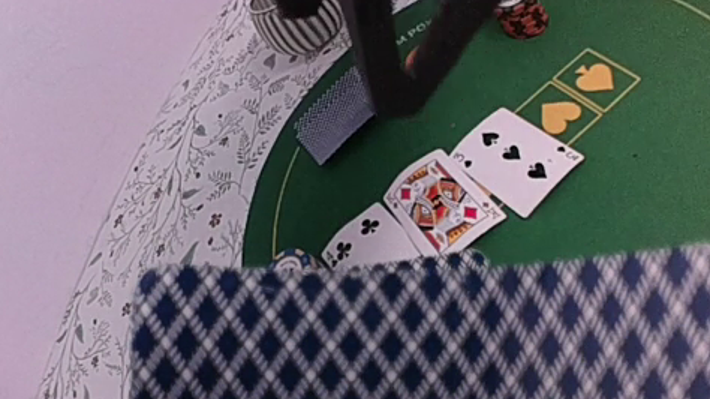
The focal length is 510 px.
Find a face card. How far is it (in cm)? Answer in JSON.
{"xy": [444, 210], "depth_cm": 35.3}
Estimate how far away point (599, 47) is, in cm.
34.9
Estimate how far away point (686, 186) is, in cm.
27.4
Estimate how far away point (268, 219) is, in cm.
44.6
